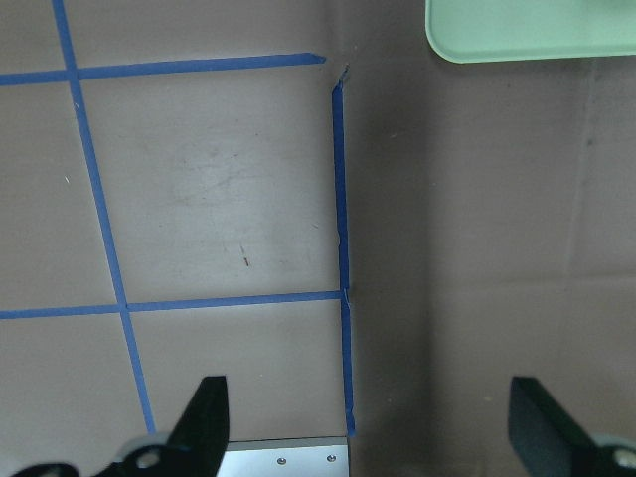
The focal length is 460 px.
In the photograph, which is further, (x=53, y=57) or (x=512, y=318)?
(x=512, y=318)

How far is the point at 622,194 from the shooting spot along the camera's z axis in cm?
47.5

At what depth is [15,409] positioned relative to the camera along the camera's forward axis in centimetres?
53.4

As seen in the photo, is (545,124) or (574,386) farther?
(574,386)

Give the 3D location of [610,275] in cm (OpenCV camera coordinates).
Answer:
(31.6, 4.2, 50.2)

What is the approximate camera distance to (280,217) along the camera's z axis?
0.469 meters

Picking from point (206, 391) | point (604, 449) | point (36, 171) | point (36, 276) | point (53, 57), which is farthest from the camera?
point (36, 276)

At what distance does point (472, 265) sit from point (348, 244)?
0.447ft

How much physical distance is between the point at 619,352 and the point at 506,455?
0.185 metres

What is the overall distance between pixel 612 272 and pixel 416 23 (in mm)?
339

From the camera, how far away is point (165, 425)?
547 millimetres

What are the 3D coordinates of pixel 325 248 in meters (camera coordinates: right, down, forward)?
(0.003, 0.012, 0.481)

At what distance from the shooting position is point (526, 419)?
0.440 feet

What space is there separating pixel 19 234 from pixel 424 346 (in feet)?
1.467

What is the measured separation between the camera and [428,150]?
453 millimetres

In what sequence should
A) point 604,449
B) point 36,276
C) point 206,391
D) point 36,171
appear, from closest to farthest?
point 604,449
point 206,391
point 36,171
point 36,276

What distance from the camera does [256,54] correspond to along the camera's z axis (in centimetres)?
42.1

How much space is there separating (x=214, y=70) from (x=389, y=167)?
19.0cm

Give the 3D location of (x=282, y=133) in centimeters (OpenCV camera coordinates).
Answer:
(-3.8, -10.0, 44.3)

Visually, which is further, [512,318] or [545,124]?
[512,318]

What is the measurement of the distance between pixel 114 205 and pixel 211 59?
0.173 metres

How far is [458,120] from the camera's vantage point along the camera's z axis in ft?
1.462

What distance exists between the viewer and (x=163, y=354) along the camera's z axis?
51.6 centimetres
